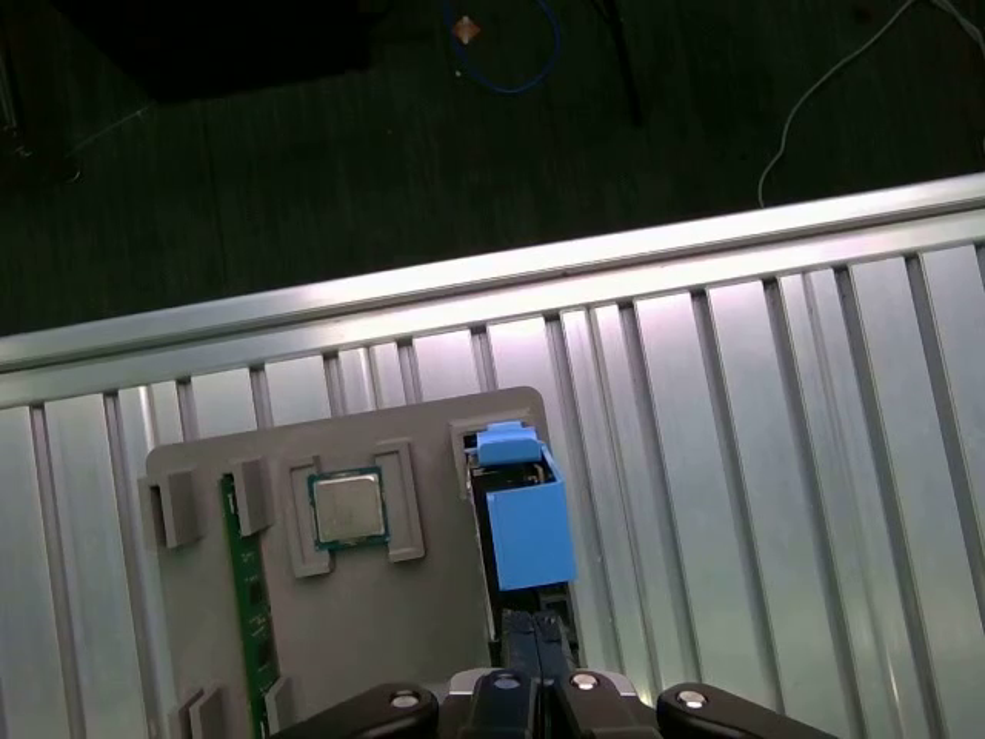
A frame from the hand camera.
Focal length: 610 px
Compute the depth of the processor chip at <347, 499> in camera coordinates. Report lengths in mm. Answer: The camera is 295 millimeters from the processor chip at <347, 499>.
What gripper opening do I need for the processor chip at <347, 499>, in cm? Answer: I'd say 3 centimeters.
